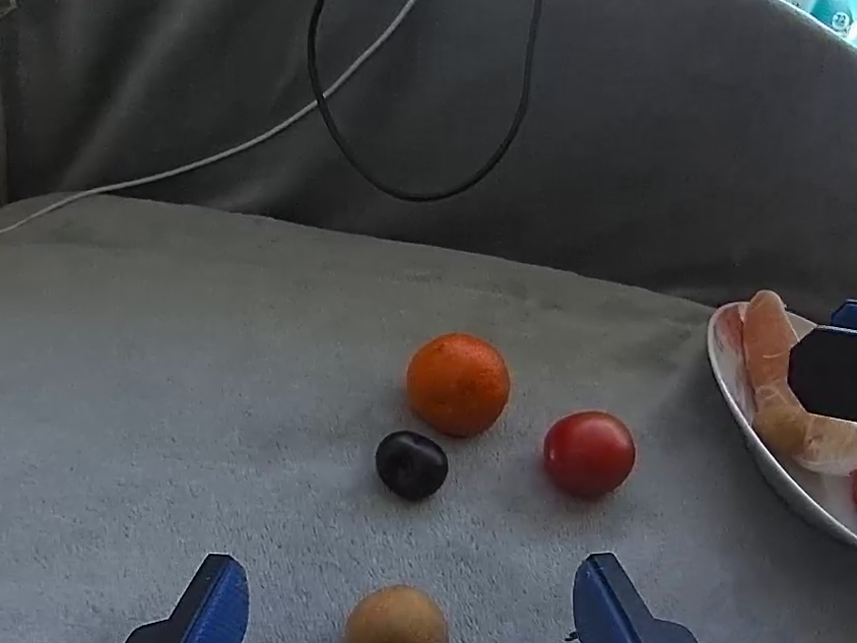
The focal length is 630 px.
(1) To grasp the dark plum near (411, 464), what opening width is needed in cm?
Solution: 2.4
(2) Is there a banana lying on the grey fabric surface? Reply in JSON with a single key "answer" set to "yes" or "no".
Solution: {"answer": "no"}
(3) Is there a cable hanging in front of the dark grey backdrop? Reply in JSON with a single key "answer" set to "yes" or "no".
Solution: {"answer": "yes"}
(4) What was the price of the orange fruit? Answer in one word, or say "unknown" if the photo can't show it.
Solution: unknown
